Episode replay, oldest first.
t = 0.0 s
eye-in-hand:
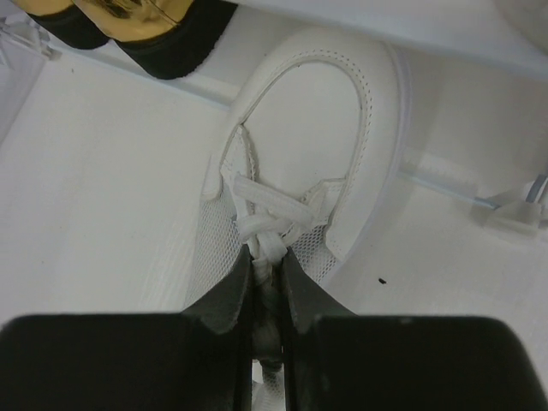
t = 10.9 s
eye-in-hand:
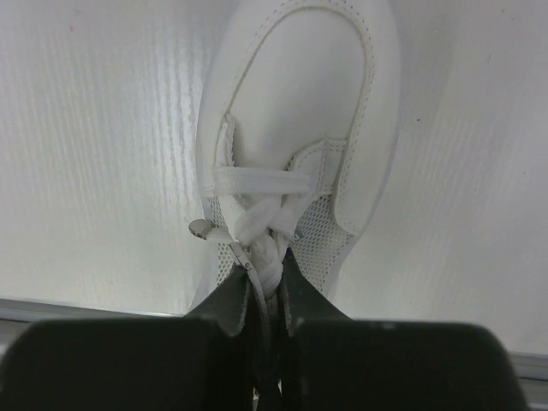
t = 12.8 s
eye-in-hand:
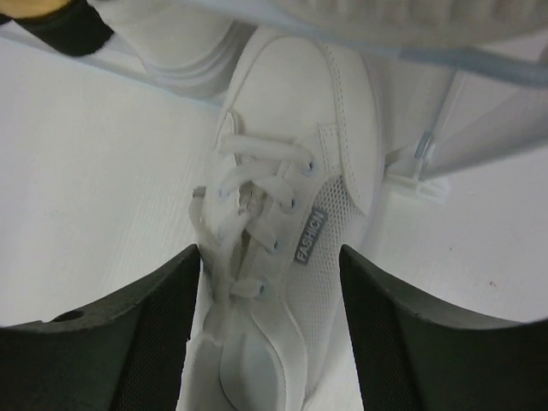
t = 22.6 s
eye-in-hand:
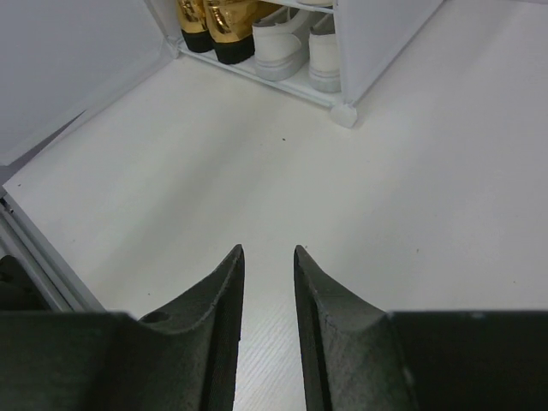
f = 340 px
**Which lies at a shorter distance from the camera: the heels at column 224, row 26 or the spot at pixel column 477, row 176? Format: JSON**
{"result": "spot at pixel column 477, row 176"}

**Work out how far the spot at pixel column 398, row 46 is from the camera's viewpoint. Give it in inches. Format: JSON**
{"result_in": 18.4}

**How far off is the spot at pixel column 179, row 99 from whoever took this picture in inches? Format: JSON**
{"result_in": 23.1}

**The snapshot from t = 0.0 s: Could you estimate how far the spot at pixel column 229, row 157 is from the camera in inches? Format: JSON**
{"result_in": 6.1}

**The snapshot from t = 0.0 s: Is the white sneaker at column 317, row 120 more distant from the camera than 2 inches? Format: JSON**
{"result": true}

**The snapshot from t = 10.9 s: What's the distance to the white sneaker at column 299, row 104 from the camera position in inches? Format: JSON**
{"result_in": 4.4}

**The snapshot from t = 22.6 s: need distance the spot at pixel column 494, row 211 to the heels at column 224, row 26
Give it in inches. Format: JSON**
{"result_in": 18.3}

